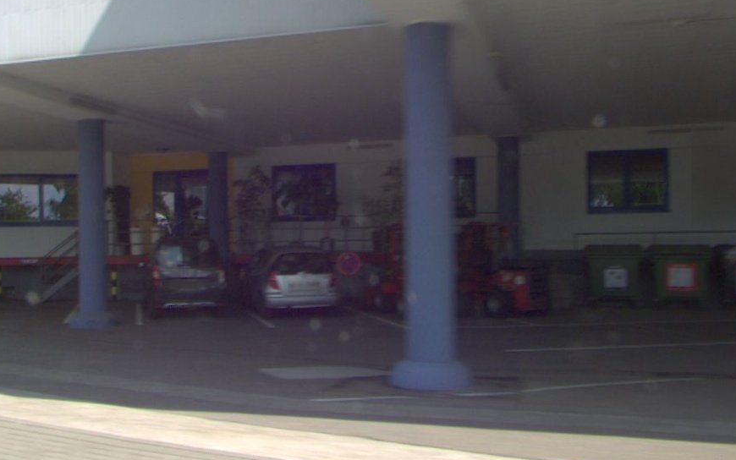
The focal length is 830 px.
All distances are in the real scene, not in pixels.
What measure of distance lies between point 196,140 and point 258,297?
15.6 feet

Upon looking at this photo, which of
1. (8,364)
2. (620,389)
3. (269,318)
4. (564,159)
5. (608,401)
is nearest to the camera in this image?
(608,401)

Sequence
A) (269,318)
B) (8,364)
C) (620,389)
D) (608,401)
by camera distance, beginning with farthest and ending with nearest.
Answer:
(269,318) → (8,364) → (620,389) → (608,401)

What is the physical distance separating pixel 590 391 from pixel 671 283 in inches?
416

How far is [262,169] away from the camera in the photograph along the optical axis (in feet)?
81.2

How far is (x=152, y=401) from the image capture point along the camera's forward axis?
844cm

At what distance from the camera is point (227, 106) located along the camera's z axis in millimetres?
17100

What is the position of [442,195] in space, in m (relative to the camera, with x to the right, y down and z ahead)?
(0.86, -0.39, 10.01)

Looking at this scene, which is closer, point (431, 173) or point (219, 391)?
point (219, 391)

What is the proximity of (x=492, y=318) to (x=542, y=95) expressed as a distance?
4.63 m

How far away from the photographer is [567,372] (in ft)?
38.3

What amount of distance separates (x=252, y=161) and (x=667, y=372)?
15.8 metres

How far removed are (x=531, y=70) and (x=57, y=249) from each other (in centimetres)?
1597

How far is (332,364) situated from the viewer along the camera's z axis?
41.1 ft

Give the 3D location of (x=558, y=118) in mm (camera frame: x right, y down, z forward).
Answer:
(4401, -2489, 20014)

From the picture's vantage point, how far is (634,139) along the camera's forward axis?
22.3 meters

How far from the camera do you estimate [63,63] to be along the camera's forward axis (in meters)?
12.9

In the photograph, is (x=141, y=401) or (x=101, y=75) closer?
(x=141, y=401)

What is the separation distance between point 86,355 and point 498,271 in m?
9.56

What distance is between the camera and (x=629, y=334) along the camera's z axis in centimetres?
1568

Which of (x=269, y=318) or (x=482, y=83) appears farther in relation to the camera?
(x=269, y=318)

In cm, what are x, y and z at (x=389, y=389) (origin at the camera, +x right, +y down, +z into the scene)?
(25, 185, 1006)

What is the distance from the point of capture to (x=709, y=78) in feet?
50.7
